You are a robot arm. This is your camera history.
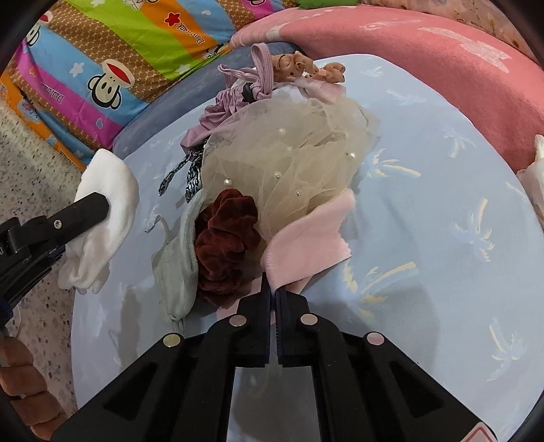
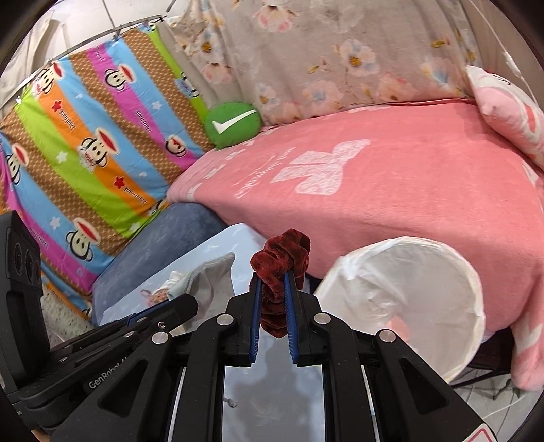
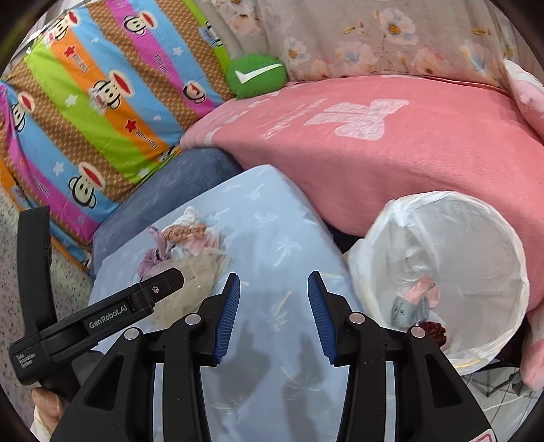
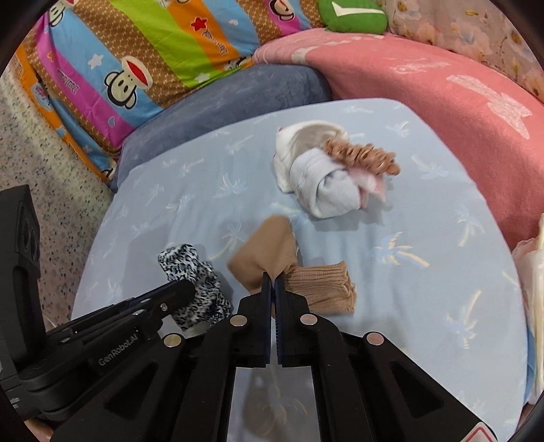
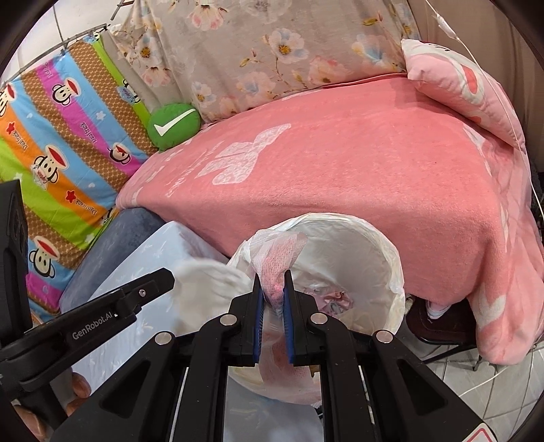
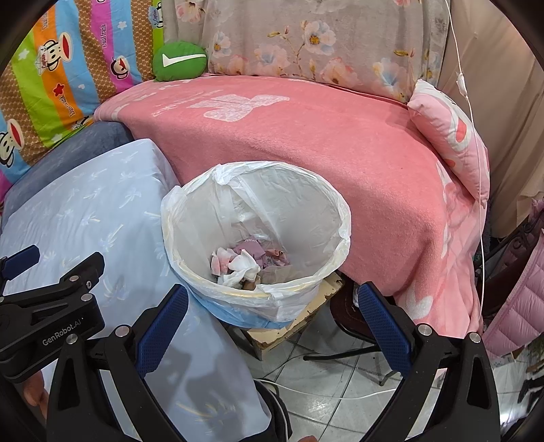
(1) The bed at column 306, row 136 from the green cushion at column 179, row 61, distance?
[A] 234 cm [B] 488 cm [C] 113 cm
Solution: C
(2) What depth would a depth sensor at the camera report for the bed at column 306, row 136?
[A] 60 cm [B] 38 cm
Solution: B
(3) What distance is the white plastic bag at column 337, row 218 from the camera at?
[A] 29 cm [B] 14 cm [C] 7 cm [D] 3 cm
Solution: A
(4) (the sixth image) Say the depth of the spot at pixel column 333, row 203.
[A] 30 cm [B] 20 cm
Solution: A
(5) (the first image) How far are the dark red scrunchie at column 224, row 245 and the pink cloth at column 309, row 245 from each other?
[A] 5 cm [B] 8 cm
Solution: A
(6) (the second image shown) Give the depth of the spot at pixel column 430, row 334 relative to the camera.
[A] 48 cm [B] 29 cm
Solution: B
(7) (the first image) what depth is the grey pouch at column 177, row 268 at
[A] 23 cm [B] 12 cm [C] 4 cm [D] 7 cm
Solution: B
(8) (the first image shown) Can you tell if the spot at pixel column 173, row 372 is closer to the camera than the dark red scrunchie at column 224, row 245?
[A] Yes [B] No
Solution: A
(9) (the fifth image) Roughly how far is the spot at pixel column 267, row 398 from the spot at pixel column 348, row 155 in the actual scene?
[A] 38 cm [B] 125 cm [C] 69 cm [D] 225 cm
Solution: A
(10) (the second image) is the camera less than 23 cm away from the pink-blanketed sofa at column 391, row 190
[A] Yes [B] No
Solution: B
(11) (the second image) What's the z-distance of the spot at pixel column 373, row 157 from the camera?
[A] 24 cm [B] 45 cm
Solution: B
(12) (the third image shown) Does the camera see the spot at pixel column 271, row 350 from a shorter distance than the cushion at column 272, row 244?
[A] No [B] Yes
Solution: B
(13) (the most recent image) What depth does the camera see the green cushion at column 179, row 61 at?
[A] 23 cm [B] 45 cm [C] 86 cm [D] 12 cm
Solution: C
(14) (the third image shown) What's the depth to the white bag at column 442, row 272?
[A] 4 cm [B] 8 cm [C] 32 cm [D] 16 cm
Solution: C
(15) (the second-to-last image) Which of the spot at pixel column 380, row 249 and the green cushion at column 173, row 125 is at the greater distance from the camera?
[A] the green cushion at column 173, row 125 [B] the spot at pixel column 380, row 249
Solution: A
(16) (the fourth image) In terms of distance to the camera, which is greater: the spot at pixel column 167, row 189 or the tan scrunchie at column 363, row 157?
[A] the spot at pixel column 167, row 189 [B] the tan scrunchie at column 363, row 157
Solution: A
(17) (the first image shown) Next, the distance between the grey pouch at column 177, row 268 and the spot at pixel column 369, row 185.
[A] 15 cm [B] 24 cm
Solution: A
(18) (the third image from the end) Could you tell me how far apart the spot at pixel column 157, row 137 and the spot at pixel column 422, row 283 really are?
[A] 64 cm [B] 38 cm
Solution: A
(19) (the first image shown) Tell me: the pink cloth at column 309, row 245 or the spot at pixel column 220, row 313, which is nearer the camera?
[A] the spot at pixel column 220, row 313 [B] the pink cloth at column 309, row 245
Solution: B
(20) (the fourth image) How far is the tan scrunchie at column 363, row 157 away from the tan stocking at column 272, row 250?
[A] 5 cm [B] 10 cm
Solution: B
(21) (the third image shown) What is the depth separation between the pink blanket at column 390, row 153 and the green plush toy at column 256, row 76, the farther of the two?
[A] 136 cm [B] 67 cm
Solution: B
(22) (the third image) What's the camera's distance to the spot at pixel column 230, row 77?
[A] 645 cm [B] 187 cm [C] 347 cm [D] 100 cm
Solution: D
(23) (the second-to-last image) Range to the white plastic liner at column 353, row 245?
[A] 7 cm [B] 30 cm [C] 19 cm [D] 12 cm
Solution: B
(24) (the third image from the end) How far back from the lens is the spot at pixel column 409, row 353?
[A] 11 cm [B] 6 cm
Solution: A
